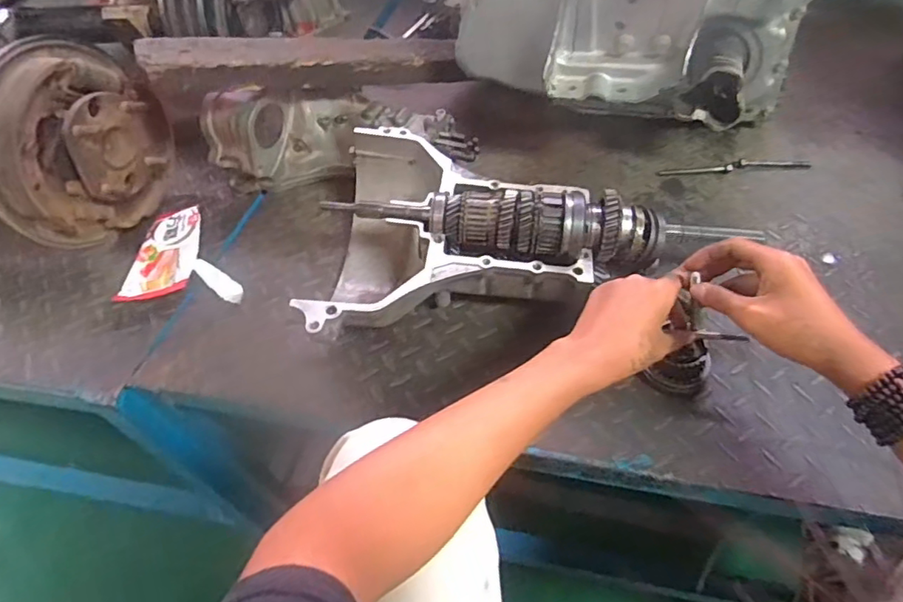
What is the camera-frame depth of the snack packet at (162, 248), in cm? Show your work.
Edges: (194, 205), (146, 301)
Actual size across the view ≈ 14.7 cm
Apparent size = √((194 − 146)² + (301 − 205)²) = 107 px
Focal length ≈ 560 px
Depth = focal length × actual size / apparent size = 560 × 14.7 / 107 = 76.9 cm
